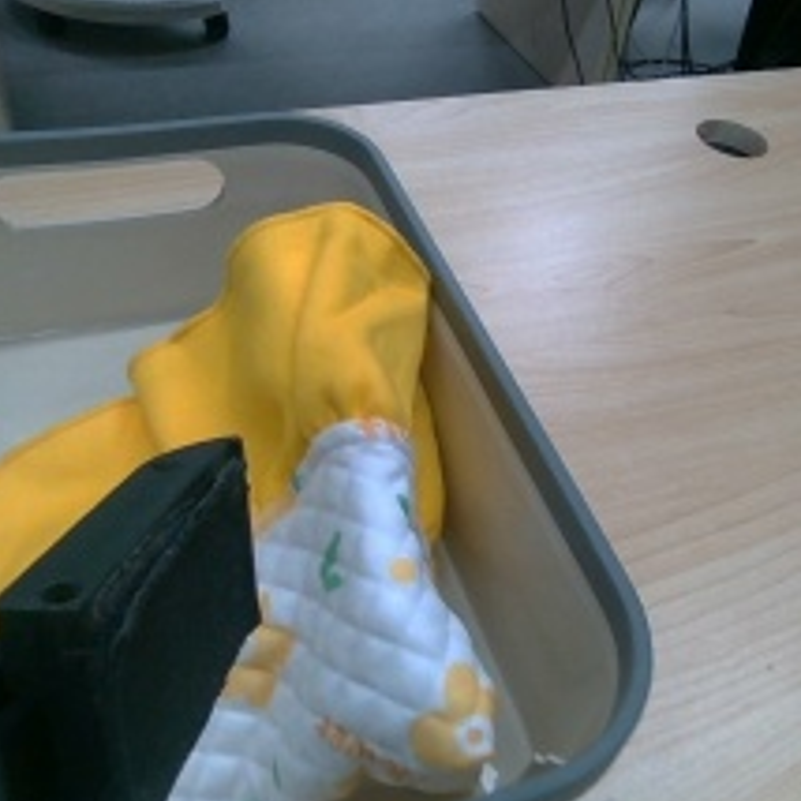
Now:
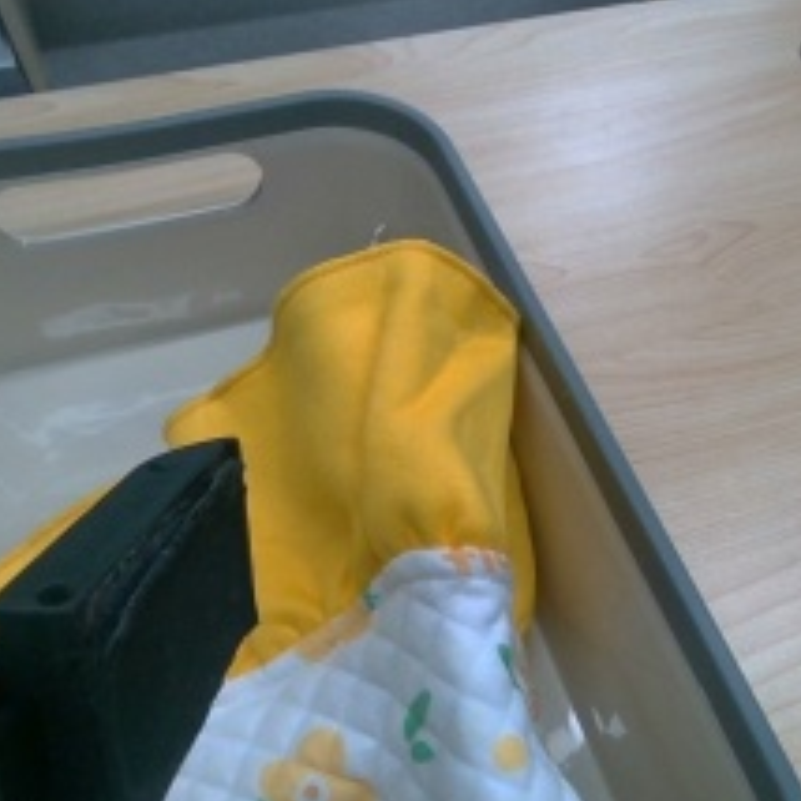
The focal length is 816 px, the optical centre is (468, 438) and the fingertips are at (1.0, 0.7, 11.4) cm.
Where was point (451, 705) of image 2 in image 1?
[357, 536]
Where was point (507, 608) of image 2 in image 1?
[407, 476]
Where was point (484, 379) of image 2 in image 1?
[398, 313]
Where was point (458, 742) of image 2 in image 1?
[361, 564]
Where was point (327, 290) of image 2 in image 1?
[271, 239]
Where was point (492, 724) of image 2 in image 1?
[389, 549]
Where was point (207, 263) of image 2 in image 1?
[172, 259]
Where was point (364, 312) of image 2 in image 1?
[301, 255]
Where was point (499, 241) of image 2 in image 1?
[419, 226]
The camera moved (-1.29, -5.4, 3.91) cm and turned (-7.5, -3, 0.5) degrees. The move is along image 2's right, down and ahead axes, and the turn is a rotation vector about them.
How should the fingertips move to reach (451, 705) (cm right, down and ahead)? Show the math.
Match in image 1: (357, 536)
Lens distortion: small
Without the rotation = (357, 536) rotated by (7.5, 3, -0.5) degrees = (401, 429)
Shift in y = 429 - 705 = -276 px
Pixels from centre = 429 - 438 = -9 px
Depth = (focal length * move down - pixels from centre * move ahead) / shift = (816 * (-5.4) - (-9) * 3.91) / (-276) = (-4406.4 - (-35.19)) / (-276) = -4371.21 / (-276) = 15.8 cm
Right of the camera = (x - centre x) * depth / focal length = (451 - 468) * 15.8 / 816 = -0.3 cm
Down from the camera = (y - centre y) * depth / focal length = (705 - 438) * 15.8 / 816 = 5.2 cm
Offset = (right, down, depth) - fingertips = (-0.3, 5.2, 15.8) - (1.0, 0.7, 11.4) = (-1.3, 4.5, 4.4) cm
Between the fingers? no
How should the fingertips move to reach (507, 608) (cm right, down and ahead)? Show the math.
Match in image 1: (407, 476)
Lens distortion: small
Without the rotation = (407, 476) rotated by (7.5, 3, -0.5) degrees = (450, 369)
Shift in y = 369 - 608 = -239 px
Pixels from centre = 369 - 438 = -69 px
Depth = (focal length * move down - pixels from centre * move ahead) / shift = (816 * (-5.4) - (-69) * 3.91) / (-239) = (-4406.4 - (-269.79)) / (-239) = -4136.61 / (-239) = 17.3 cm
Right of the camera = (x - centre x) * depth / focal length = (507 - 468) * 17.3 / 816 = 0.8 cm
Down from the camera = (y - centre y) * depth / focal length = (608 - 438) * 17.3 / 816 = 3.6 cm
Offset = (right, down, depth) - fingertips = (0.8, 3.6, 17.3) - (1.0, 0.7, 11.4) = (-0.2, 2.9, 5.9) cm
Between the fingers? no
